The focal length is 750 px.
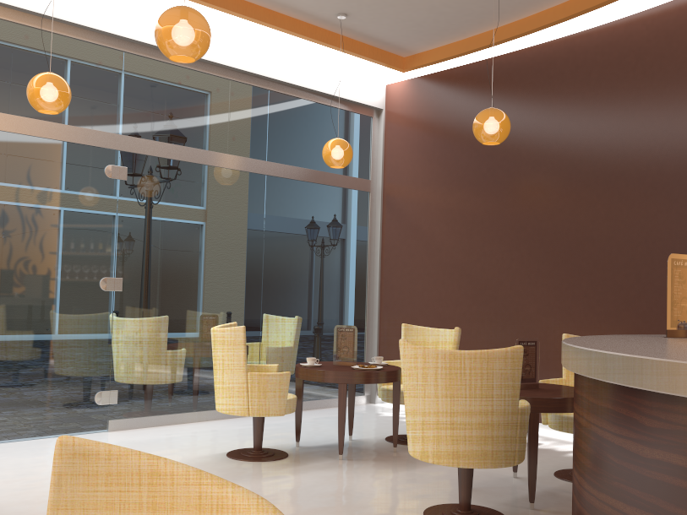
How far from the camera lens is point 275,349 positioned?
789cm

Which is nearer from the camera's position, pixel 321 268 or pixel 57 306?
pixel 57 306

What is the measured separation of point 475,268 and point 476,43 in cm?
234

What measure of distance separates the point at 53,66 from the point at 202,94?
146cm

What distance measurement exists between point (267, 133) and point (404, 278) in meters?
2.26

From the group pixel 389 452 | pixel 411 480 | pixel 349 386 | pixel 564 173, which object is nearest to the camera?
pixel 411 480

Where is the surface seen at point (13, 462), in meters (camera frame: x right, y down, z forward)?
(-2.35, 1.46, 5.35)

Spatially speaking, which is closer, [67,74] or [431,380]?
[431,380]

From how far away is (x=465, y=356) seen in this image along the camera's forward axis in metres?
4.00

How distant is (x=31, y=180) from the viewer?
6185mm

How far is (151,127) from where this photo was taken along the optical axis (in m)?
6.94

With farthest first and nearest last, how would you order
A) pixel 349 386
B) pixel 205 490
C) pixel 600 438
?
pixel 349 386 > pixel 600 438 > pixel 205 490

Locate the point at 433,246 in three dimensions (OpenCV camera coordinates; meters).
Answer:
(0.99, -0.12, 8.31)

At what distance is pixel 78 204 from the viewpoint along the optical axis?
6449 mm

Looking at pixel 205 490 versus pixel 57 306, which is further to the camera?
pixel 57 306

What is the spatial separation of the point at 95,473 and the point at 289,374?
14.6ft

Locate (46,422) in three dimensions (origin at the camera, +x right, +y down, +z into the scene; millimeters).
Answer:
(-2472, 1373, 6228)

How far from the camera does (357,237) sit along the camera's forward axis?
8.74 meters

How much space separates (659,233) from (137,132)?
4.65 metres

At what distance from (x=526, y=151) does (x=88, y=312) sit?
4.41 meters

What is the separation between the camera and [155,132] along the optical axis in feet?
22.9

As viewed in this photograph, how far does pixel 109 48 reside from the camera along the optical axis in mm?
6672

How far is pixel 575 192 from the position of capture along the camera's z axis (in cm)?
697
